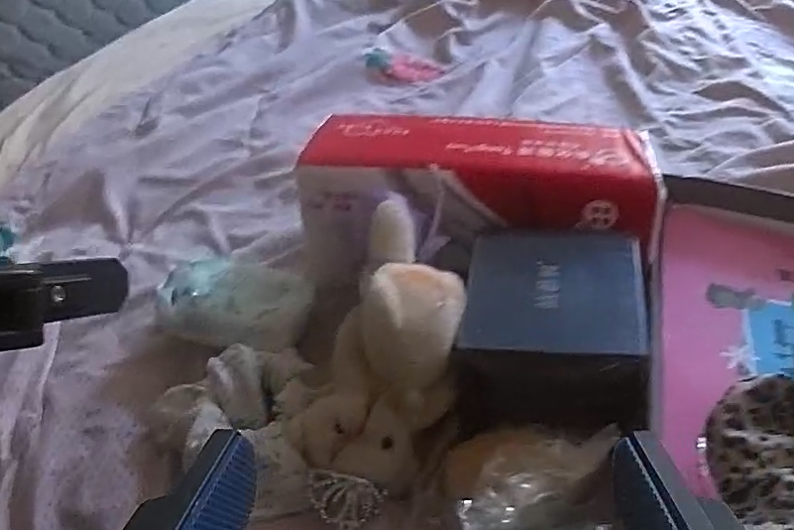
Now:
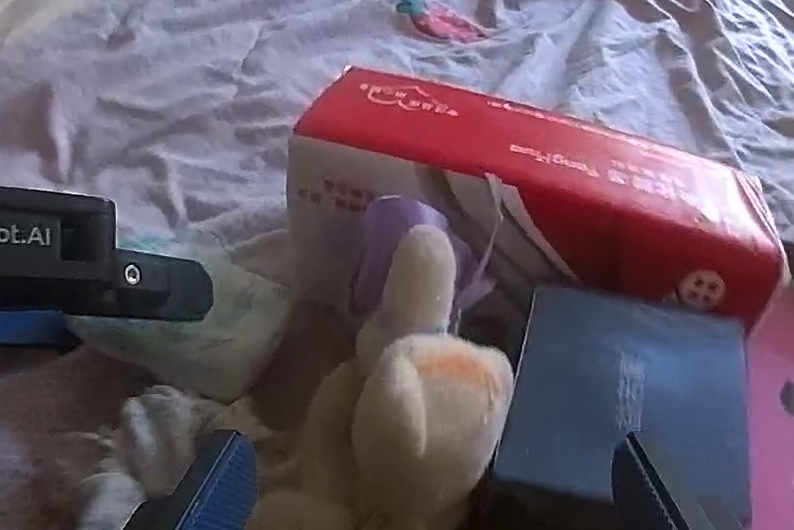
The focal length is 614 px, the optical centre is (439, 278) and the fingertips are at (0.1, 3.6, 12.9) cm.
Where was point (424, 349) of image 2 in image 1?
[393, 269]
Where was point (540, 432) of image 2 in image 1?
[485, 321]
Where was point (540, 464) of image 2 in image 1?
[488, 338]
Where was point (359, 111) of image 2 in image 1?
[338, 144]
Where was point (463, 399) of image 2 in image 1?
[422, 294]
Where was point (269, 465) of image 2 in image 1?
[313, 388]
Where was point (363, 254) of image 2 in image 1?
[356, 237]
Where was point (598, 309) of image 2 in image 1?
[524, 243]
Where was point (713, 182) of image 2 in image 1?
[604, 139]
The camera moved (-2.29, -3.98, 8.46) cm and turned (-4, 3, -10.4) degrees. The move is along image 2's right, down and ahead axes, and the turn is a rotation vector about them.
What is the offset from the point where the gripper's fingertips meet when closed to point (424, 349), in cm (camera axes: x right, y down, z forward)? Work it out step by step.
Match in image 1: (393, 269)
Lens distortion: small
Corrected for the turn = (393, 269) rotated by (4, -3, 10.4) degrees = (367, 215)
Disparity in y = 215 - 349 = -134 px
Pixels from centre = 215 - 278 = -63 px
Depth = (focal length × move down - pixels from centre × move ahead) / disparity = (614 × (-3.98) - (-63) × 8.46) / (-134) = (-2443.72 - (-532.98)) / (-134) = -1910.74 / (-134) = 14.3 cm
Right of the camera = (x - centre x) × depth / focal length = (424 - 439) × 14.3 / 614 = -0.3 cm
Down from the camera = (y - centre y) × depth / focal length = (349 - 278) × 14.3 / 614 = 1.7 cm
Offset = (right, down, depth) - fingertips = (-0.3, 1.7, 14.3) - (0.1, 3.6, 12.9) = (-0.4, -1.9, 1.4) cm
Between the fingers? no
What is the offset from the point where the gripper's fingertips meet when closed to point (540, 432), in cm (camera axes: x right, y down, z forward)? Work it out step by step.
Match in image 1: (485, 321)
Lens distortion: small
Corrected for the turn = (485, 321) rotated by (4, -3, 10.4) degrees = (448, 283)
Disparity in y = 283 - 432 = -149 px
Pixels from centre = 283 - 278 = 5 px
Depth = (focal length × move down - pixels from centre × move ahead) / disparity = (614 × (-3.98) - 5 × 8.46) / (-149) = (-2443.72 - 42.3) / (-149) = -2486.02 / (-149) = 16.7 cm
Right of the camera ≈ 2.8 cm
Down from the camera ≈ 4.3 cm
Offset = (right, down, depth) - fingertips = (2.8, 4.3, 16.7) - (0.1, 3.6, 12.9) = (2.7, 0.7, 3.8) cm
Between the fingers? no
